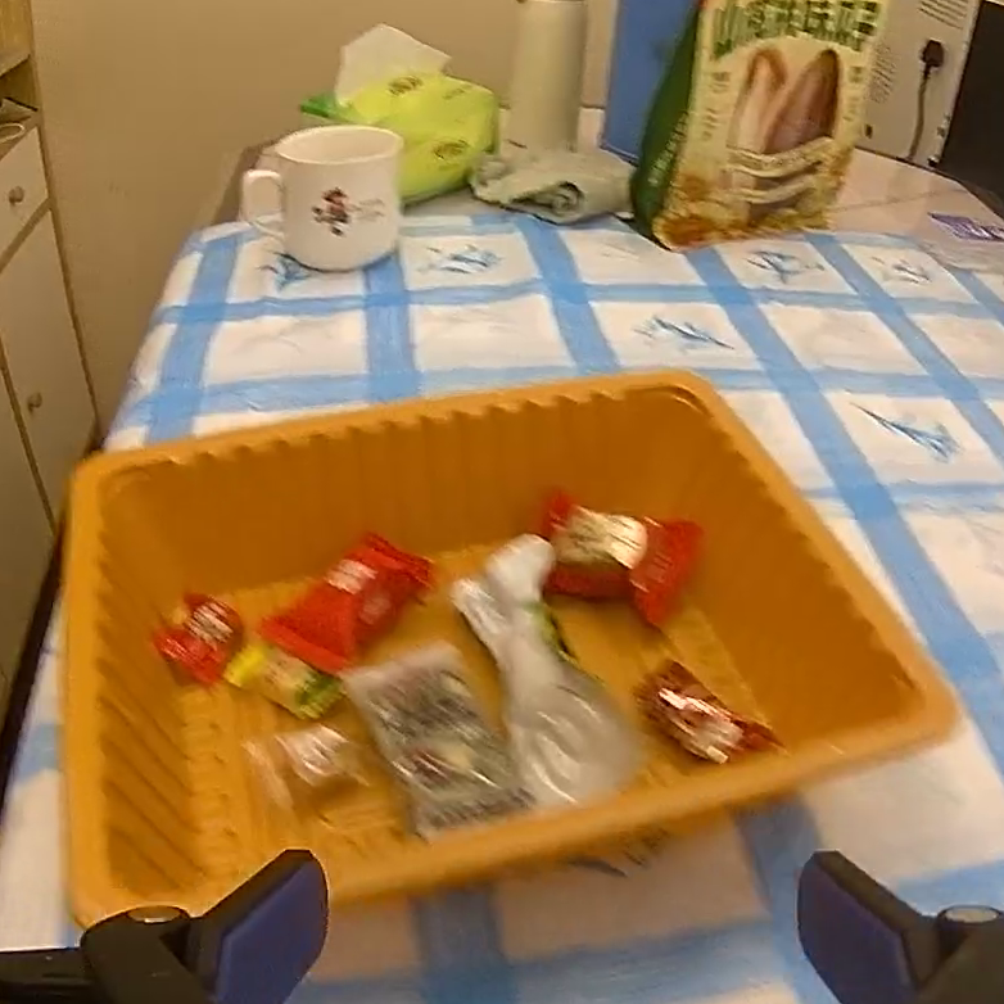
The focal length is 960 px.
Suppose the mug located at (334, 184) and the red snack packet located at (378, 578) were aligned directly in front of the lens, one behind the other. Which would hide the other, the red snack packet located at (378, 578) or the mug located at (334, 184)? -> the red snack packet
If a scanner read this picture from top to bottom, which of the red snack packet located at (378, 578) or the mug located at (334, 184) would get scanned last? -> the red snack packet
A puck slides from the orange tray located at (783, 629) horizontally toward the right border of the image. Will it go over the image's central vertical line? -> no
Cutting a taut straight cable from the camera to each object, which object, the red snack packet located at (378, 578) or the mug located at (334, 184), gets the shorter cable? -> the red snack packet
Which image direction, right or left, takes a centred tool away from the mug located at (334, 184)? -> right
